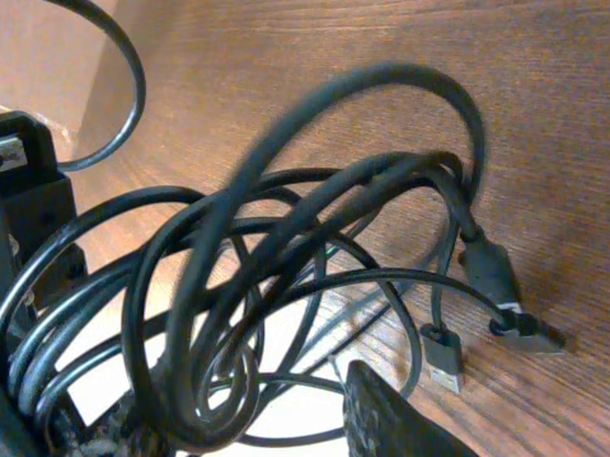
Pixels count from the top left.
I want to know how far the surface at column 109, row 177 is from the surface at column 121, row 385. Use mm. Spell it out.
two hundred seventy-six millimetres
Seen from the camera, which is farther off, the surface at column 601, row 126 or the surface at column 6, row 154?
the surface at column 601, row 126
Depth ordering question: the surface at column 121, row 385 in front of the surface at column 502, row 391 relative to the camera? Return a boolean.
false
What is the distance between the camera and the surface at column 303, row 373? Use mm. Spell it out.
two hundred twenty-three millimetres
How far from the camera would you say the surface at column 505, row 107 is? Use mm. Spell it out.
one hundred seventy-six millimetres
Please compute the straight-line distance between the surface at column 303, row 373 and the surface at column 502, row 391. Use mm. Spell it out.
one hundred one millimetres
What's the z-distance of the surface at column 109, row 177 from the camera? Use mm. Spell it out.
five hundred twenty-four millimetres
